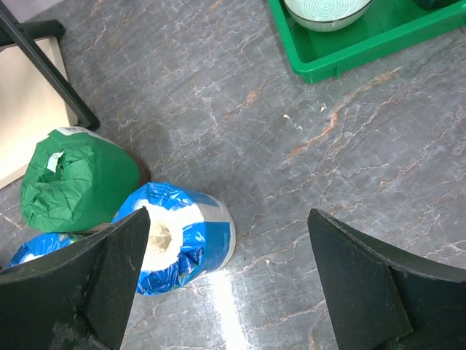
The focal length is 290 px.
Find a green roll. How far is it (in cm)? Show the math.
Location: (80, 178)
Opposite edges: (54, 231), (101, 137)
Span in the image = √((101 − 54)² + (231 − 137)²) = 105 px
Real span ≈ 12.1 cm
Depth = focal length × real span ÷ span in the image = 290 × 12.1 ÷ 105 = 33.4 cm
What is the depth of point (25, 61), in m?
0.506
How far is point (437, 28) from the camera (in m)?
0.312
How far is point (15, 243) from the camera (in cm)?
47.4
